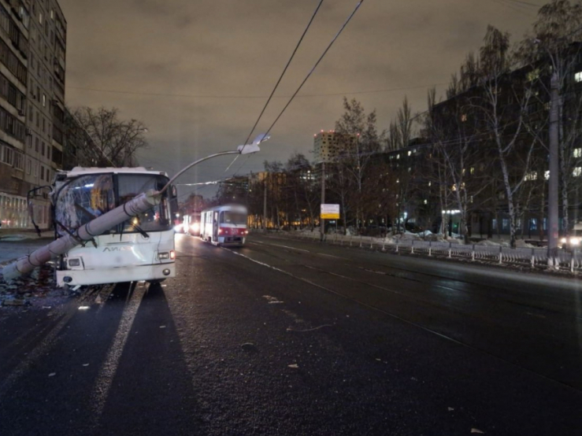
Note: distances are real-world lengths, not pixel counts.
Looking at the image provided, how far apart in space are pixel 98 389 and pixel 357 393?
255 cm

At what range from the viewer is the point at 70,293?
35.0 ft

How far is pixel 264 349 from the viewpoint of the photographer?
5.77 metres

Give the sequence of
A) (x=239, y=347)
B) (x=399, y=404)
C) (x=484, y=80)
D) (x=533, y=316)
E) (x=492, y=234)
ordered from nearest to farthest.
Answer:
1. (x=399, y=404)
2. (x=239, y=347)
3. (x=533, y=316)
4. (x=484, y=80)
5. (x=492, y=234)

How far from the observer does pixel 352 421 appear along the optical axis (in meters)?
3.63

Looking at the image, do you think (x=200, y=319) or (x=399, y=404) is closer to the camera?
(x=399, y=404)

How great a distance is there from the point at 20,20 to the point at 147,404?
1702 inches

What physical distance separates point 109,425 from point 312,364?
2298mm

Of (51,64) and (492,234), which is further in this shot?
(492,234)

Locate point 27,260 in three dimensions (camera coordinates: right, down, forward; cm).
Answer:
(-638, 104, 1080)

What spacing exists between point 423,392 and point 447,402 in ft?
0.96

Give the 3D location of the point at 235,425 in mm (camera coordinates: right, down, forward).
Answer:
(-451, 1681, 3568)

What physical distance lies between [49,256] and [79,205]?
4.82ft

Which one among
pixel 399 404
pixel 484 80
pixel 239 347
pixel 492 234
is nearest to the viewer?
pixel 399 404

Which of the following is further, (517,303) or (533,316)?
(517,303)

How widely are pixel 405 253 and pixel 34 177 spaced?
36558mm

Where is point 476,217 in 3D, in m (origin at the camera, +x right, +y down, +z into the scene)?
(28.98, -0.05, 67.52)

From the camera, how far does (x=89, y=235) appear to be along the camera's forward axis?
29.7 feet

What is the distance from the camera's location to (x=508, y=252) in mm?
21425

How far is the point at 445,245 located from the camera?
27.8 m

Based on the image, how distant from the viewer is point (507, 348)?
5.91 m

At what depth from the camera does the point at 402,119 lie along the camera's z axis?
4614cm

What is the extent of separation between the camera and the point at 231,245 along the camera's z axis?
31.9 m
